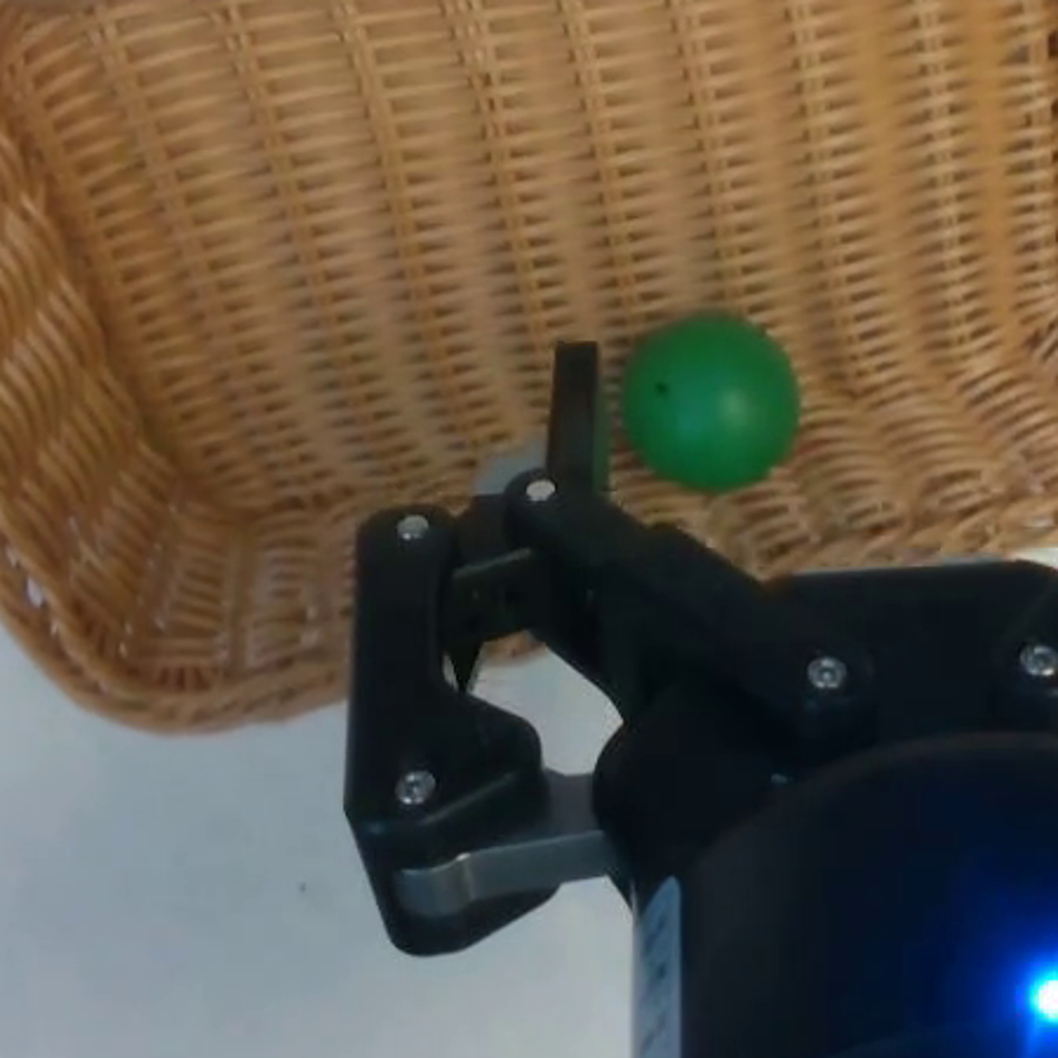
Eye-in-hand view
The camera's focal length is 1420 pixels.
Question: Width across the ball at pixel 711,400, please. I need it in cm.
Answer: That'd be about 4.4 cm.

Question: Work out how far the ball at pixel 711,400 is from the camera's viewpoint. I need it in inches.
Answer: Approximately 13.5 in.

